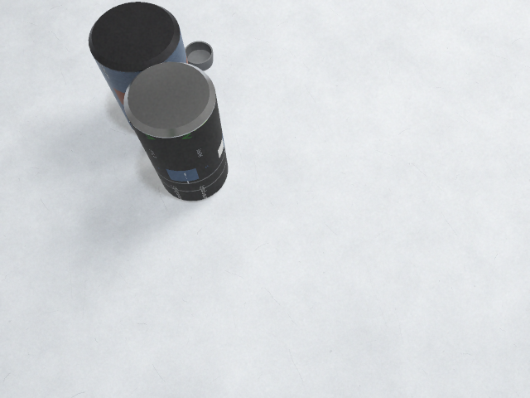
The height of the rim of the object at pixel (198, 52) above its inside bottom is 10 mm.
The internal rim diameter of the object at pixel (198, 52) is 29 mm.
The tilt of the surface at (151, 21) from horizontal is 0°.
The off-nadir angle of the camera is 23°.
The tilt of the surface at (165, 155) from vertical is 0°.
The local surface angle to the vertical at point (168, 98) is 90°.
